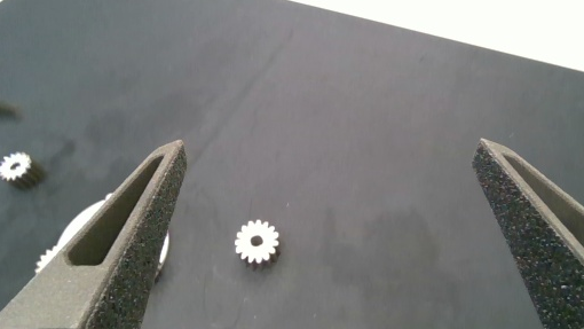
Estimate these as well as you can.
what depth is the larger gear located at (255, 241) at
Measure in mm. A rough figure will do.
450

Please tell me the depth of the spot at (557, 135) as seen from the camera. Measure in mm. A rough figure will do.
530

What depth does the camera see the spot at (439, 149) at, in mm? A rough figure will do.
527

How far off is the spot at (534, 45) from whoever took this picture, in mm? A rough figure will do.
633

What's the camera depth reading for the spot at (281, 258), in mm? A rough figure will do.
451

